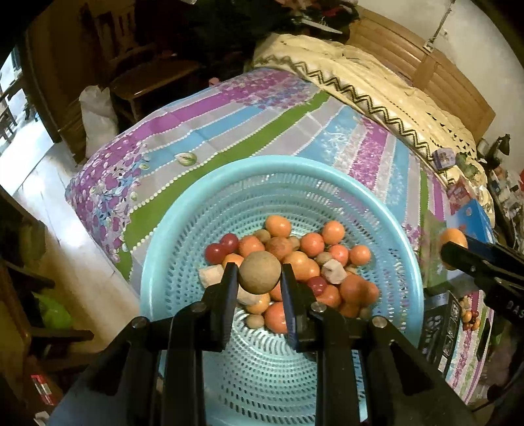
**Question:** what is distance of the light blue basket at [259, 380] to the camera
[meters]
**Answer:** 0.199 m

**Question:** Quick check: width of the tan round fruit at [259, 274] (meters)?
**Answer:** 0.023 m

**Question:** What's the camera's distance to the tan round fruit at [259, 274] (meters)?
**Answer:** 0.104 m

